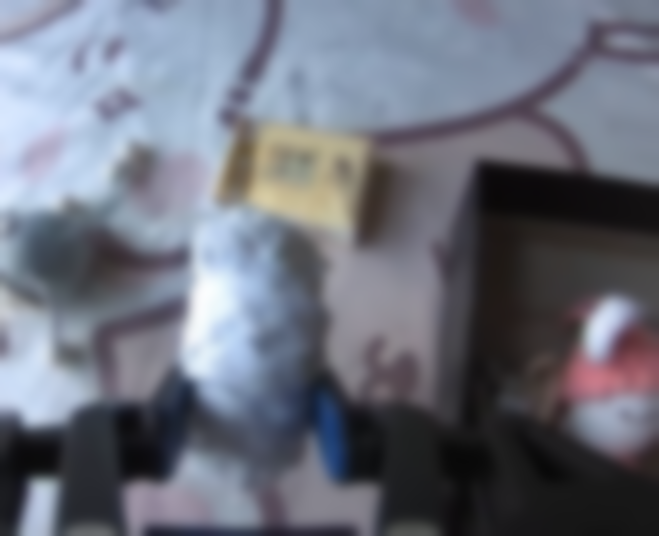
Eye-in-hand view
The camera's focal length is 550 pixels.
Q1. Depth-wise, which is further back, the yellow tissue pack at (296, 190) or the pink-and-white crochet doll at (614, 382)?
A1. the yellow tissue pack

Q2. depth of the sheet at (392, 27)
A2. about 33.5 centimeters

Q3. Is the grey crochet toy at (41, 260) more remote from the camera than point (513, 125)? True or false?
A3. false

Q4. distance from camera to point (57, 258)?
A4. about 24.5 centimeters

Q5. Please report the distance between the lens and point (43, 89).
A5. about 33.7 centimeters

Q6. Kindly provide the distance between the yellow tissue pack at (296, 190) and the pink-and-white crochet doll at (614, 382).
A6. about 17.0 centimeters

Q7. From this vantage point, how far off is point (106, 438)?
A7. about 7.7 centimeters

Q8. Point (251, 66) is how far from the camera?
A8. about 32.8 centimeters

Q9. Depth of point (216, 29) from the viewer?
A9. about 34.3 centimeters

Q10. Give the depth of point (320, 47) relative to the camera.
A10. about 33.1 centimeters

